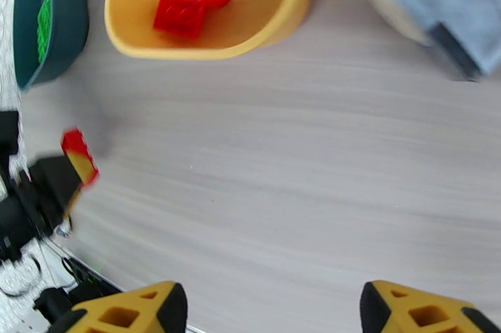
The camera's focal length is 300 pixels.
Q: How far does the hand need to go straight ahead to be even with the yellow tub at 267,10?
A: The fingertips would come level with the yellow tub at 267,10 after a forward move of 0.171 m.
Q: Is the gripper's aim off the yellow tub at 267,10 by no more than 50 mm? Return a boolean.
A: false
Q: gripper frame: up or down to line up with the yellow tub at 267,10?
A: In the tool frame, the vertical direction toward the yellow tub at 267,10 is up.
